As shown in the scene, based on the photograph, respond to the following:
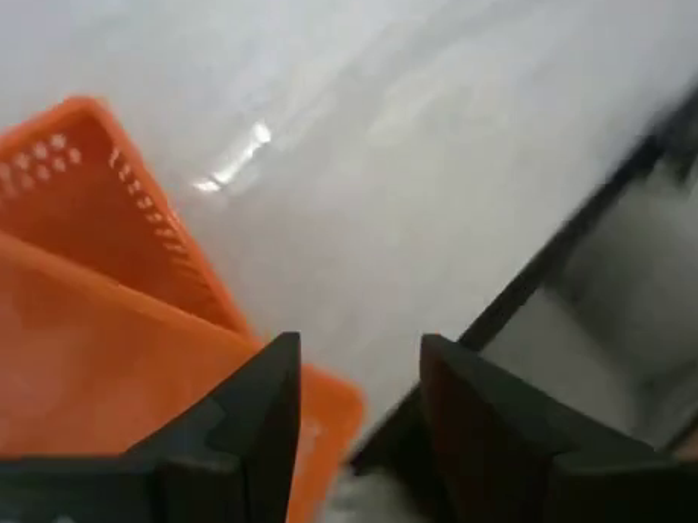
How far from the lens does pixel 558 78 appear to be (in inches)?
12.49

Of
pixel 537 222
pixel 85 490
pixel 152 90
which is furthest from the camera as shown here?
pixel 537 222

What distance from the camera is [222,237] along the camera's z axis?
24.7cm

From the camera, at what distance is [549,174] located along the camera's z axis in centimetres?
32.6

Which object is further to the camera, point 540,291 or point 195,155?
point 540,291

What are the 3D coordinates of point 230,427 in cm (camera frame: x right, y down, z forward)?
(-1.6, 2.2, 6.3)

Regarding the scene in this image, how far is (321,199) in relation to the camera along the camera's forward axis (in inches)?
10.48

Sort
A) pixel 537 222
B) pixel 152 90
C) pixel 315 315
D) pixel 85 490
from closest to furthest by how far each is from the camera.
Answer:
pixel 85 490 → pixel 152 90 → pixel 315 315 → pixel 537 222

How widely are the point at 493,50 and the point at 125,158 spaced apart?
8.76 inches

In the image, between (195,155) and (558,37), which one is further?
(558,37)

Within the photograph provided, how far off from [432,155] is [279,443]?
0.238 meters

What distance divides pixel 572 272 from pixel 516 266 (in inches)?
1.99

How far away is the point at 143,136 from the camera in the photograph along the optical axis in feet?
0.740

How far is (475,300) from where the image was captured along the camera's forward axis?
31.7 centimetres

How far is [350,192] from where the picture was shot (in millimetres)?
272

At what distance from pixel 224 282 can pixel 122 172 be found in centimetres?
8.3

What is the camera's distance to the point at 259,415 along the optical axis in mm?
67

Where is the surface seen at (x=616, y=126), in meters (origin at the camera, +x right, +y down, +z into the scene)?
(0.179, -0.090, 0.342)

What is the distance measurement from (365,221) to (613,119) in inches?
7.57

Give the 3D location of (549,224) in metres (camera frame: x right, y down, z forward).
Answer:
(0.131, -0.024, 0.332)

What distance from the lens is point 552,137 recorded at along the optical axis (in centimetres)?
32.2

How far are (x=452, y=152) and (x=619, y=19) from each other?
0.497 ft
